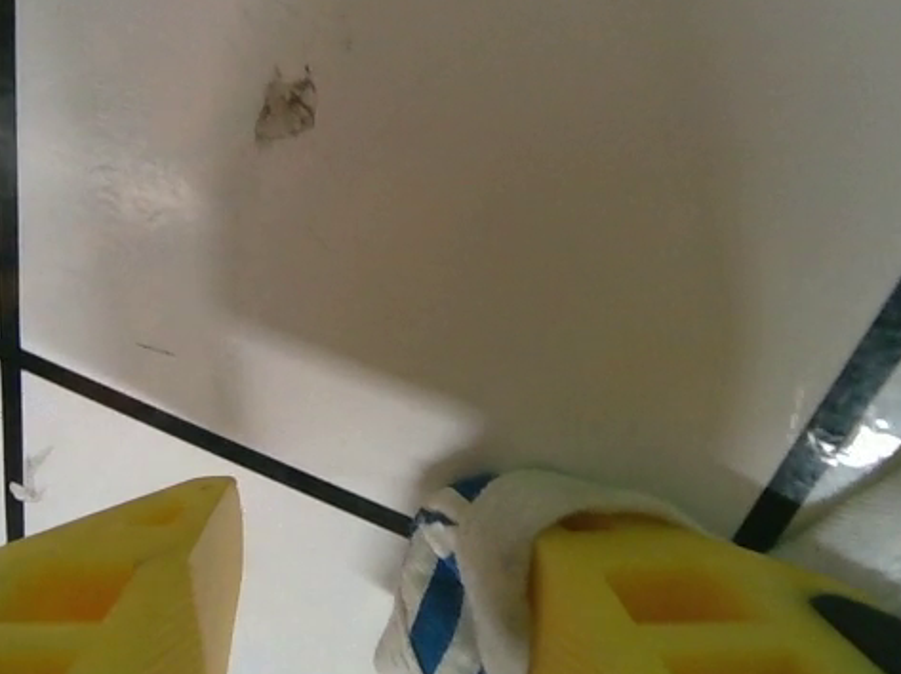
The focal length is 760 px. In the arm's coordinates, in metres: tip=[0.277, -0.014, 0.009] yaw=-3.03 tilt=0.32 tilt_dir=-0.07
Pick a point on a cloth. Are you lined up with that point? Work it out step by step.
Cloth: pixel (458, 636)
Going straight down, the gripper lands at: (380, 492)
Gap right in the image ≈ 0.012 m
Gap up in the image ≈ -0.014 m
Image right, in the arm's axes = (cos(yaw), sin(yaw)) = (cos(-3.03), sin(-3.03)) = (-0.994, -0.111)
Image up, in the arm's axes = (-sin(yaw), cos(yaw)) = (0.111, -0.994)
Move = gap right × image right + gap up × image up = 0.012 × (-0.994, -0.111) + (-0.014) × (0.111, -0.994) = (-0.013, 0.013) m
New position = tip + move = (0.277, -0.014) + (-0.013, 0.013) = (0.264, -0.001) m
Distance to move = √((-0.013)² + 0.013²) = 0.018 m
Lined up (within 0.02 m)? 0.018 < 0.02, so yes
